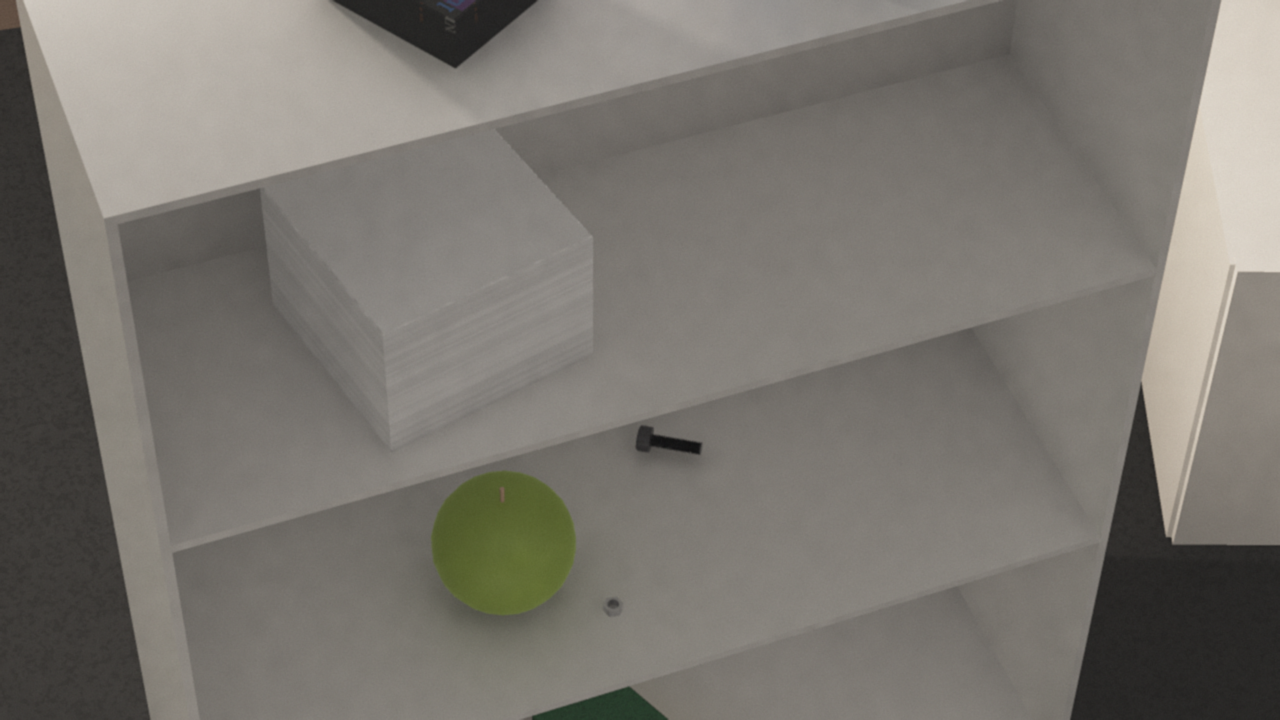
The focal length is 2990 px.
The estimated depth of the nut at [613, 602] from the camera is 164 cm.
Between the spot at pixel [566, 432] and the bolt at [664, 442], the one more in the foreground is the spot at pixel [566, 432].
Looking through the camera, the spot at pixel [1116, 401] is about 161 cm away.
